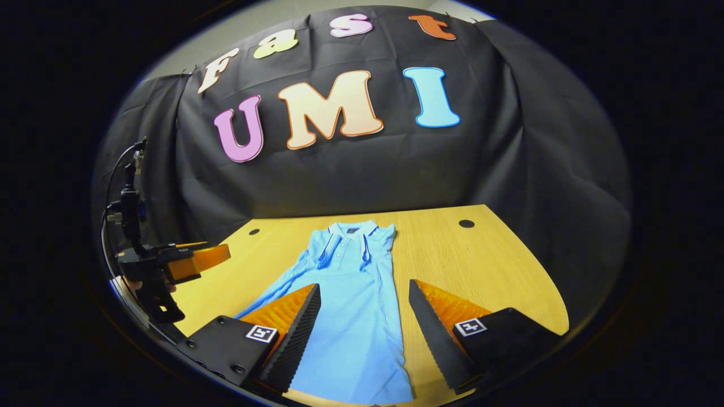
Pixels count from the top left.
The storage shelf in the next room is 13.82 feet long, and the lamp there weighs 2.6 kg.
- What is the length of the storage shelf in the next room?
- 13.82 feet
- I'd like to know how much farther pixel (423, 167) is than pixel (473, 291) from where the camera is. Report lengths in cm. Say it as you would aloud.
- Thirty-three centimetres.
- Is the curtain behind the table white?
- No, the curtain is black.
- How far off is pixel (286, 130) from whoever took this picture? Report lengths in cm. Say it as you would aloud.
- Fifty-seven centimetres.
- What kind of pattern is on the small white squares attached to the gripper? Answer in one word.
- Marker
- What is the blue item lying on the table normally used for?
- It is a garment, normally worn as clothing.
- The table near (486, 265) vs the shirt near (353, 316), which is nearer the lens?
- The shirt.
